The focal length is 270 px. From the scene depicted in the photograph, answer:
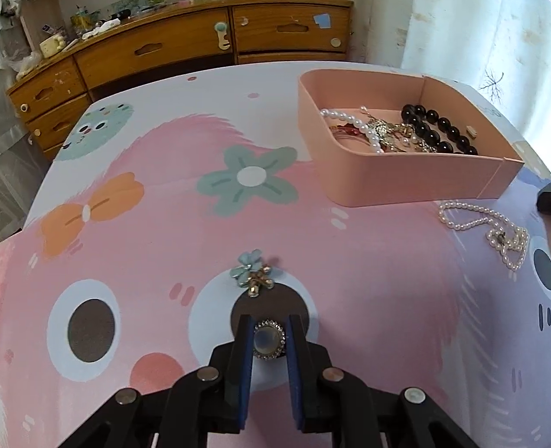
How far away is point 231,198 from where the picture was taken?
18.0cm

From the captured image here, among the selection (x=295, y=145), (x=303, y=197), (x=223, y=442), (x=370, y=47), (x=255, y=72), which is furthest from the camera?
(x=370, y=47)

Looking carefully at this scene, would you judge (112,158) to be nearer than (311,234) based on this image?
No

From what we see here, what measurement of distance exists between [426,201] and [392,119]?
0.359 feet

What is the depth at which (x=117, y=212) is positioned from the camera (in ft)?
0.584

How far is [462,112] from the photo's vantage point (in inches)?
8.16

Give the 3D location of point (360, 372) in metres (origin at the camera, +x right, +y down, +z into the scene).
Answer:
(0.044, 0.073, 0.114)

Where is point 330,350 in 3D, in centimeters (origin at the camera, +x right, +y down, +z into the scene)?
(2.8, 6.3, 12.1)

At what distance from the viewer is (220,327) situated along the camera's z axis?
0.129 meters

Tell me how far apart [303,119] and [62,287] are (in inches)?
8.81

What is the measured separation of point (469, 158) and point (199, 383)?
0.641ft

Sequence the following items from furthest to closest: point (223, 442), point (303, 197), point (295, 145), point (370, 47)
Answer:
point (370, 47) > point (295, 145) > point (303, 197) > point (223, 442)

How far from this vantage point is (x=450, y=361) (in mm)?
112

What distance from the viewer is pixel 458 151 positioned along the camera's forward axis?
0.215m

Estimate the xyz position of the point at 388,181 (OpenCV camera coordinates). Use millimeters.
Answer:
(71, -28, 156)

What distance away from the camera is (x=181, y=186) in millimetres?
189

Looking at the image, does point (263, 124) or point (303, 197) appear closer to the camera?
point (303, 197)

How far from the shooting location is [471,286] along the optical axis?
0.138 meters

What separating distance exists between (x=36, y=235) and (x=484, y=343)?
14.10 inches

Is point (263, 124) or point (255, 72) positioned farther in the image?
point (255, 72)

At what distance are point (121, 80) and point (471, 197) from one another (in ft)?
3.009

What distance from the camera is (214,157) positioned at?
0.678 feet

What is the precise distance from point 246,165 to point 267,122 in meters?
0.063
